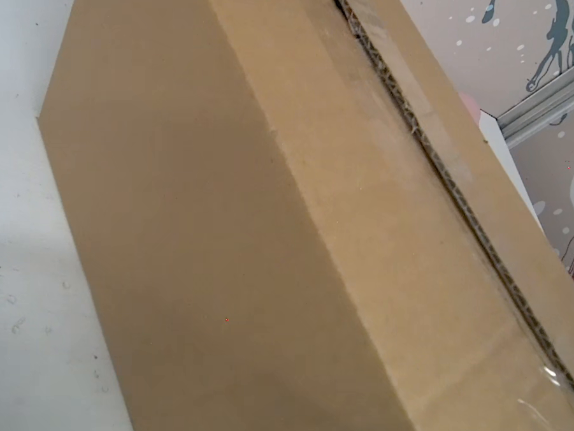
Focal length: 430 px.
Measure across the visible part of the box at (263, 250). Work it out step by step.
True span ≈ 19.7 cm
Edges: (108, 346), (473, 122)
Span in pixels = √((473 − 108)² + (346 − 122)²) = 428 px
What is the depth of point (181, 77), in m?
0.144
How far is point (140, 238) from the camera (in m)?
0.182
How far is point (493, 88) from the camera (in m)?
0.706
